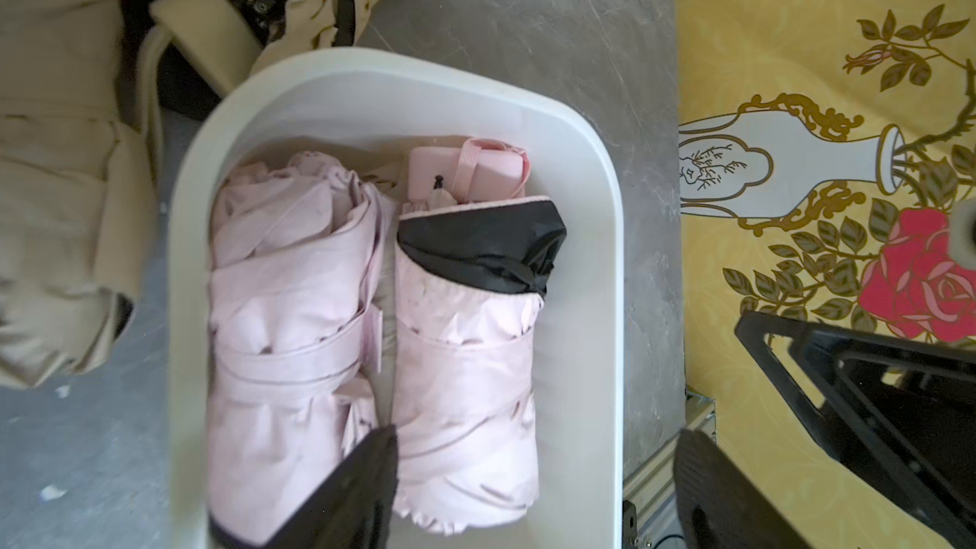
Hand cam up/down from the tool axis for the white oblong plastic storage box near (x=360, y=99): up
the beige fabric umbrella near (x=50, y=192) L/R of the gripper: left
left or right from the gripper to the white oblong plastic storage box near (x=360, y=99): left
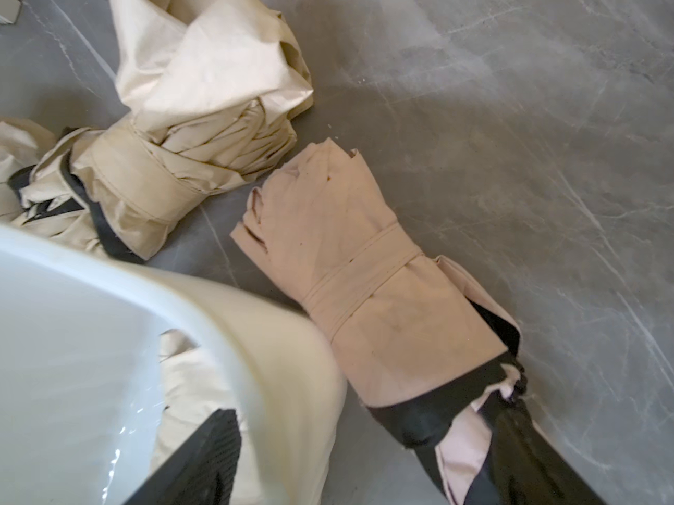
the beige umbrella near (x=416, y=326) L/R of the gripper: right
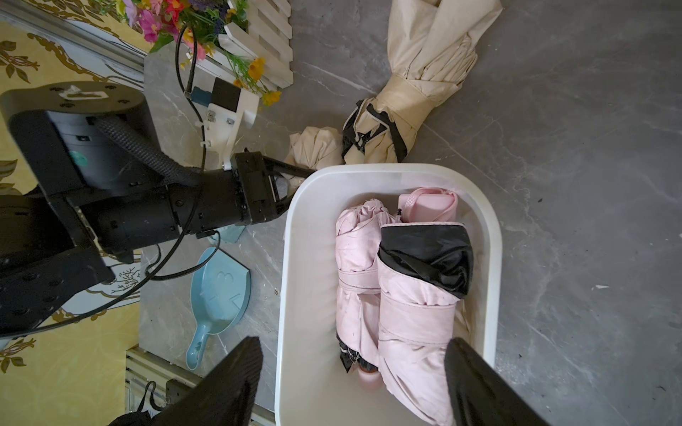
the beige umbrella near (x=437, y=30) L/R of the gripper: right
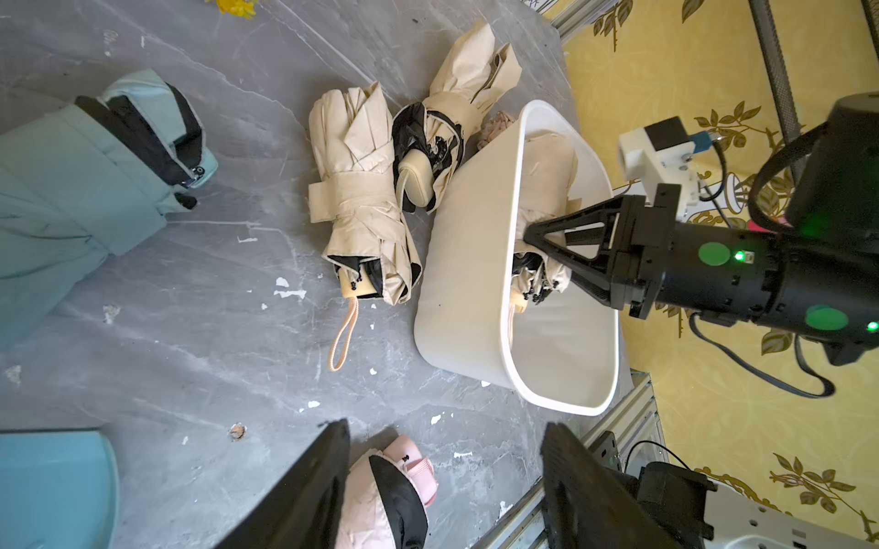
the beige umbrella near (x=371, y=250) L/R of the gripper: left
